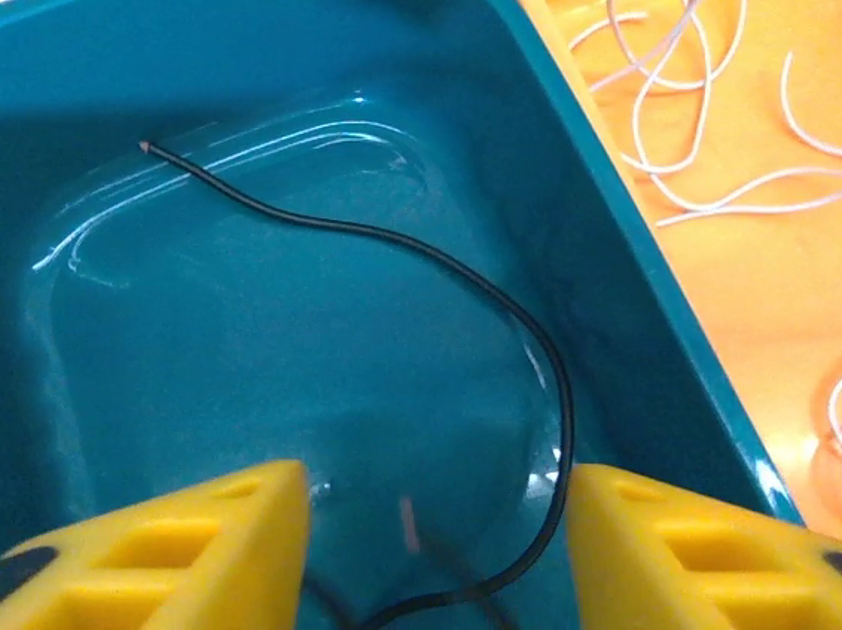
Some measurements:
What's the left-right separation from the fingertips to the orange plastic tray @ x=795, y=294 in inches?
4.4 to the right
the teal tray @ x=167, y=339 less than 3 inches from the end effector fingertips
no
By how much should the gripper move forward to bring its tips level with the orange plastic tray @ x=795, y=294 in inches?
3.7
